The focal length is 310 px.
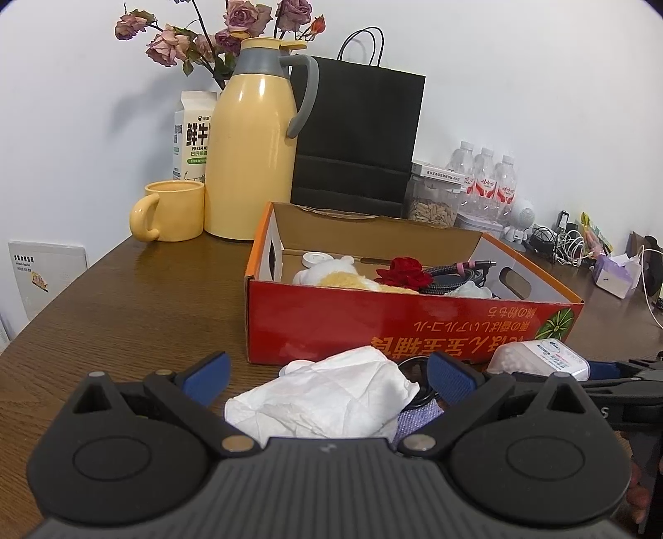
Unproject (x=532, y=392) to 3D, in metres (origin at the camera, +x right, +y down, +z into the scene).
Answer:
(0.063, 0.036, 0.077)

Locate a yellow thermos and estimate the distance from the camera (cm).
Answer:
(252, 157), 39.5 cm

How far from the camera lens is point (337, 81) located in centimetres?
48.8

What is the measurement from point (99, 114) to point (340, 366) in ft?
2.668

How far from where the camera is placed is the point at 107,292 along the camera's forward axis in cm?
26.5

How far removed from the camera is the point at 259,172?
1.333 feet

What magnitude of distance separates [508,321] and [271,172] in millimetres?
352

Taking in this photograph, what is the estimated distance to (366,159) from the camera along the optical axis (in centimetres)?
54.6

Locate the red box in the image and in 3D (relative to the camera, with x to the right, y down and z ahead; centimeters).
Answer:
[373,327], at (3.0, 3.4, 21.0)

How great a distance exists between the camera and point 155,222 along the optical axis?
385 mm

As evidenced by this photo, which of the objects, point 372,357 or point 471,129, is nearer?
point 372,357

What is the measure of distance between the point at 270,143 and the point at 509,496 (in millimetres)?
436

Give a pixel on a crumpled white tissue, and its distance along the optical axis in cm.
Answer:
(323,398), 17.1 cm

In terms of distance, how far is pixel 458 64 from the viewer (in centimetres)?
55.4

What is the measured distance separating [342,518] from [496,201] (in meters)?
0.763

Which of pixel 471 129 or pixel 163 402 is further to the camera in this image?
pixel 471 129

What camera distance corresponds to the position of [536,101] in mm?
588

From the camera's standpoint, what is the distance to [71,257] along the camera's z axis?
668 mm

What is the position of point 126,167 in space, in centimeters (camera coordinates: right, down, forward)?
(-49.5, -26.6, 60.0)

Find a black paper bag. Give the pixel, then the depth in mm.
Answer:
[356,132], 526 mm

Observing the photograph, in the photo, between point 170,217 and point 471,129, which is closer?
point 170,217

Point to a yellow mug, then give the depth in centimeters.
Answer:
(174, 211), 38.8 centimeters

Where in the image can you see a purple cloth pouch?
(419, 419)
